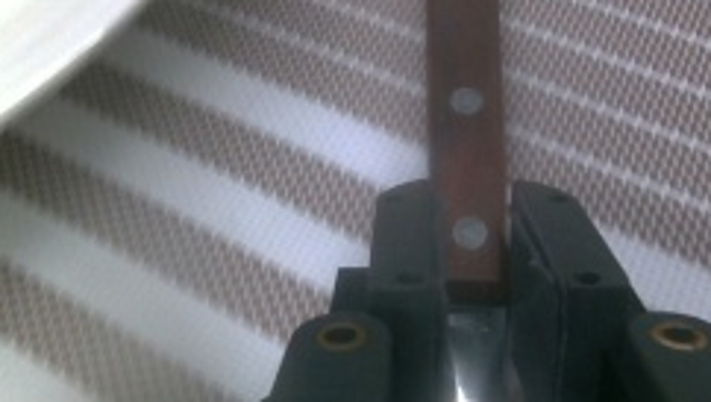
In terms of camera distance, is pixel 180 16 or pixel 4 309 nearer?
pixel 4 309

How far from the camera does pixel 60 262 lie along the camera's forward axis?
0.398ft

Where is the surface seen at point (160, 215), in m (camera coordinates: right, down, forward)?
(-0.036, 0.003, 0.124)

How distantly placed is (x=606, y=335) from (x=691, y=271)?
47 mm

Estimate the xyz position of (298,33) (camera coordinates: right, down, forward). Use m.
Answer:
(-0.012, -0.036, 0.140)

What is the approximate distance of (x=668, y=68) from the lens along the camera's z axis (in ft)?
0.409

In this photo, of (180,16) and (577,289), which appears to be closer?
(577,289)

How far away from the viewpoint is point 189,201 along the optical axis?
0.407 ft

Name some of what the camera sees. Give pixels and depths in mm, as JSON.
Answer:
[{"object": "knife", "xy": [462, 124], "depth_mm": 94}]

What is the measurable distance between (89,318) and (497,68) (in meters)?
0.082

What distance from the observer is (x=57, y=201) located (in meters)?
0.128

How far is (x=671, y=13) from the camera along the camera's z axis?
0.131m

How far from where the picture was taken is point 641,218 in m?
0.111

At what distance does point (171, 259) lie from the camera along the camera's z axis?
0.119 m

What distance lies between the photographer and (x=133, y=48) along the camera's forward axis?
0.143 metres

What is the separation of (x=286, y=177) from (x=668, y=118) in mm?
75

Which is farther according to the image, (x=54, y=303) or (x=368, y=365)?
(x=54, y=303)

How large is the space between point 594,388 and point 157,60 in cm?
11.2
